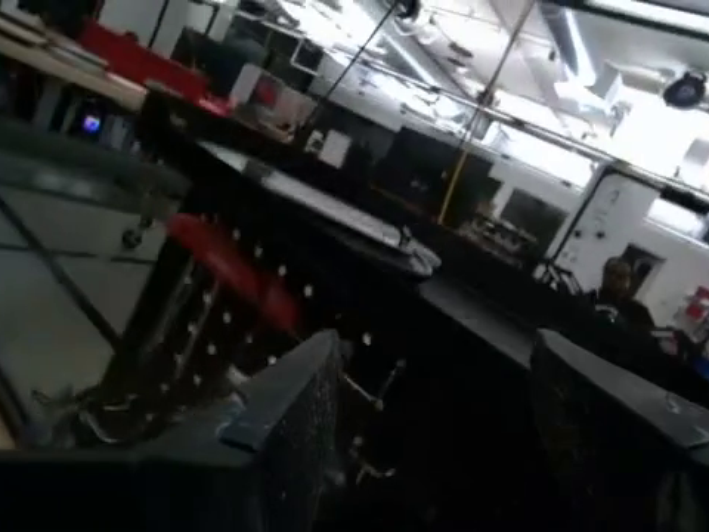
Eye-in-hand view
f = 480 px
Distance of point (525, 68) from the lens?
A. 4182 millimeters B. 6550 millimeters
A
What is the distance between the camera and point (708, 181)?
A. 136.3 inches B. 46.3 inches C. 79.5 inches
A
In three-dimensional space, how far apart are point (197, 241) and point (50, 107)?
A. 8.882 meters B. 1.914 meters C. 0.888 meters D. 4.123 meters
D
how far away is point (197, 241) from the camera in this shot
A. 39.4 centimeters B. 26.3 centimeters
A
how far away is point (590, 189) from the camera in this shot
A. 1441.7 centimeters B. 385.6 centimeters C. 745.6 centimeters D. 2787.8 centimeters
B
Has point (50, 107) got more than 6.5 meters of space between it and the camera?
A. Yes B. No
B
